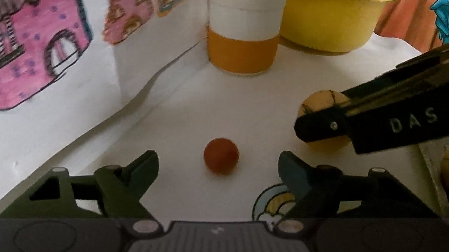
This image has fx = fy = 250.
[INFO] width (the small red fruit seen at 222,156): 2.4 cm.
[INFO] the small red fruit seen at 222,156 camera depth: 16.0 cm.
